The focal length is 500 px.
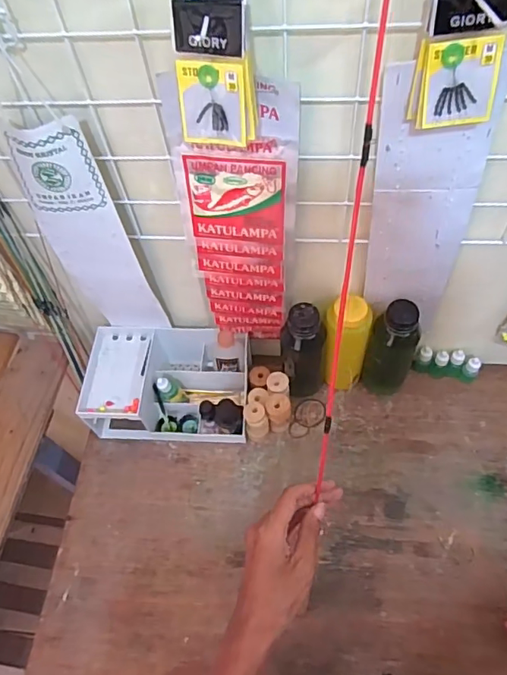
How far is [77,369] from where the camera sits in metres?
0.76

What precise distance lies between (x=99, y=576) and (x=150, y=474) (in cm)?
14.5

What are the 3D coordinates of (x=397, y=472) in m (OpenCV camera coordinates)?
(0.203, 0.191, 0.711)

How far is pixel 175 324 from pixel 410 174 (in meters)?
0.42

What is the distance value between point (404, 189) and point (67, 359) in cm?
53.8

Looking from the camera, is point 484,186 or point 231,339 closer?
point 484,186

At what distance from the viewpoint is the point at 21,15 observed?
399mm

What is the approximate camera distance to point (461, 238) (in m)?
0.55

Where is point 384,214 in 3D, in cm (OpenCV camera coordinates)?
(13.6, -12.8, 52.5)

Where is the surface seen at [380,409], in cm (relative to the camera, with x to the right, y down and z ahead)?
(19.3, 11.0, 76.5)

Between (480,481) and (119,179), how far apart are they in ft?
2.00

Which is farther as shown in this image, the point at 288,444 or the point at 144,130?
the point at 288,444

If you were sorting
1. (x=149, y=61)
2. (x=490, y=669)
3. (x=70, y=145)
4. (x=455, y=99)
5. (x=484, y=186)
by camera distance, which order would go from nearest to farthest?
(x=455, y=99) < (x=149, y=61) < (x=70, y=145) < (x=484, y=186) < (x=490, y=669)

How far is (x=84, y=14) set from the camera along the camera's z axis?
391mm

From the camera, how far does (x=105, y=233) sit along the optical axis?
1.797 feet

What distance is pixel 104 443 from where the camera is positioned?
2.525 ft

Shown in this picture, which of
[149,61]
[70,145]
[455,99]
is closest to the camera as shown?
[455,99]

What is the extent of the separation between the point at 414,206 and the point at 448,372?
0.35 metres

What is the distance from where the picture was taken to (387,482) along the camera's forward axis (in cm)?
70.8

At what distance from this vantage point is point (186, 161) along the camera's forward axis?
1.588 ft

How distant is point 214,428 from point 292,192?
0.39 meters

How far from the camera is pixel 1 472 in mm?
670

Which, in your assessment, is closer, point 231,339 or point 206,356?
point 231,339
